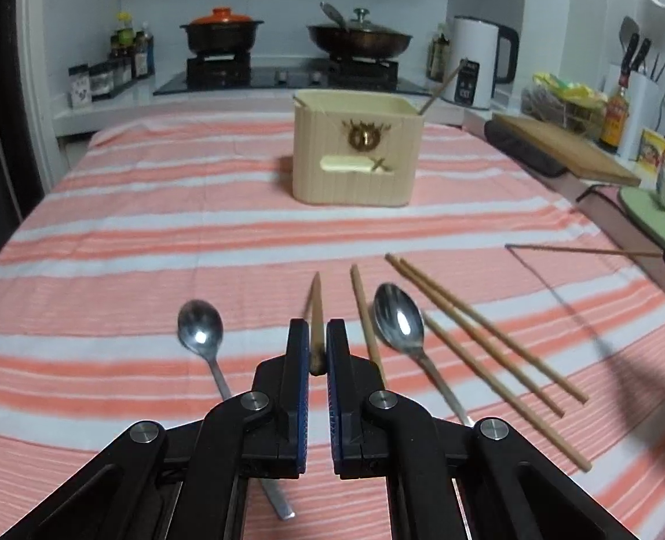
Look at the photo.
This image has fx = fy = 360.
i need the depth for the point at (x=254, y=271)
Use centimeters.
33.7 cm
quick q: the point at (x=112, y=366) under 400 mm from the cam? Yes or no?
yes
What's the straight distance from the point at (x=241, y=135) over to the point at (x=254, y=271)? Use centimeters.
40.3 cm
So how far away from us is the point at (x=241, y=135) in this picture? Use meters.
0.632 m
